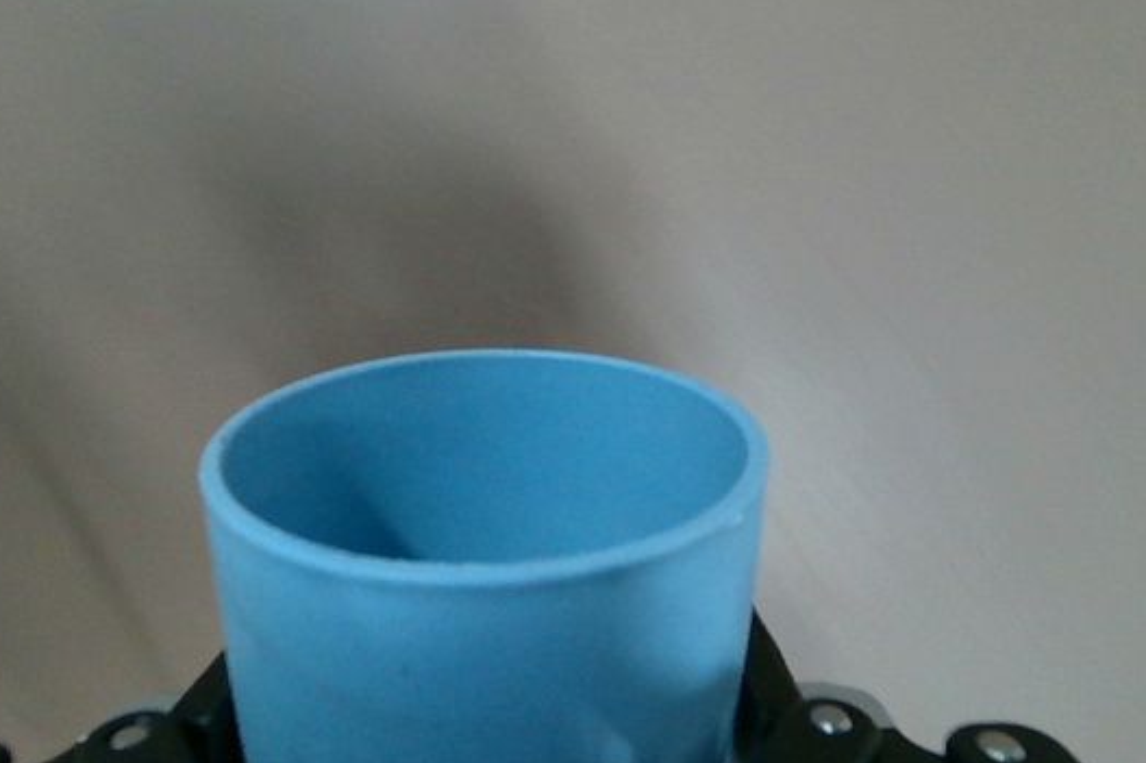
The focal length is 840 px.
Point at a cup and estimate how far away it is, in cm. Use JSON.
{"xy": [468, 666], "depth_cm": 8.8}
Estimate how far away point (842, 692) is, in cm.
24.5
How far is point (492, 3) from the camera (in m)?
0.251
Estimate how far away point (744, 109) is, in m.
0.249
